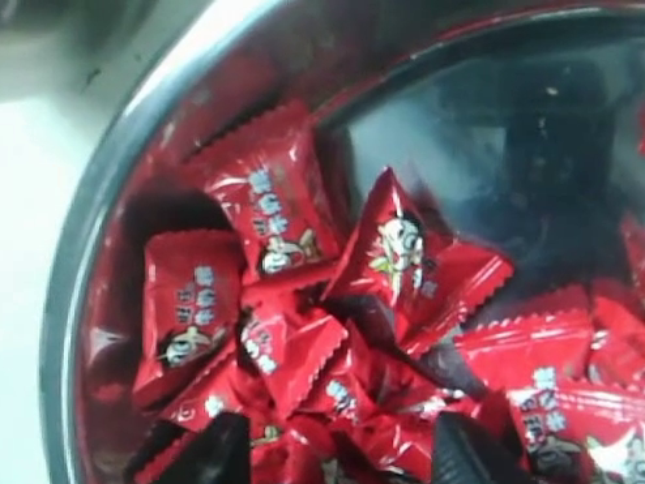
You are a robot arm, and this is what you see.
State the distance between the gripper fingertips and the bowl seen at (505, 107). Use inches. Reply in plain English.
The separation between the fingertips and the bowl seen at (505, 107) measures 3 inches.
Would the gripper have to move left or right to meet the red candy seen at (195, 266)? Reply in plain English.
Relative to the end effector, the red candy seen at (195, 266) falls on the left.
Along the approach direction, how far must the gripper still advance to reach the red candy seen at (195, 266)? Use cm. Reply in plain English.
The approach depth from the fingertips to the red candy seen at (195, 266) is about 3 centimetres.
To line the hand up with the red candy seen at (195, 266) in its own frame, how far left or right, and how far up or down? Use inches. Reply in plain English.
Aligning the claw with the red candy seen at (195, 266) in the gripper frame takes 1 inch to the left and 1 inch up.
